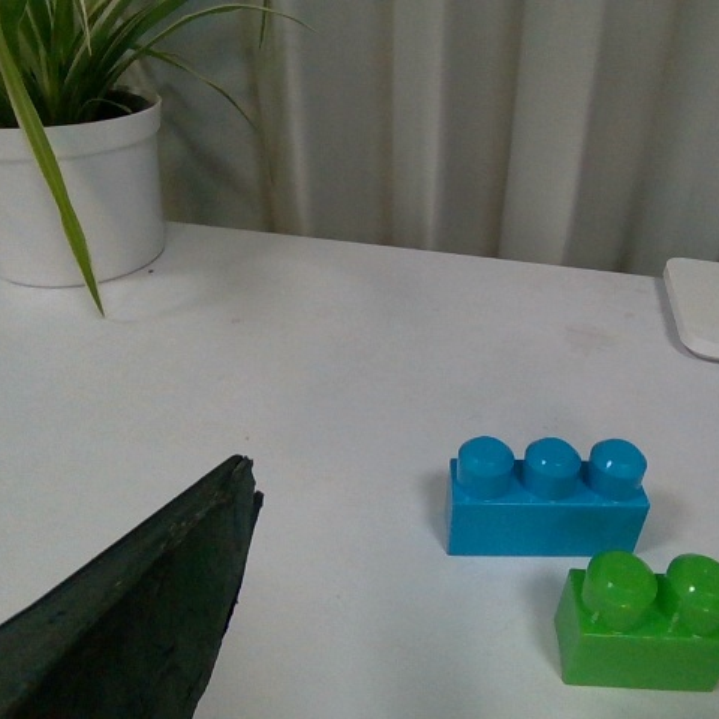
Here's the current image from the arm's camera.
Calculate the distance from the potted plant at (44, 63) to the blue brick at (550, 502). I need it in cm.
About 49.1 centimetres.
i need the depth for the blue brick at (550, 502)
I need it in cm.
About 28.3 centimetres.
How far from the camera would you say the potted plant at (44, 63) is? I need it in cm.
About 45.2 centimetres.
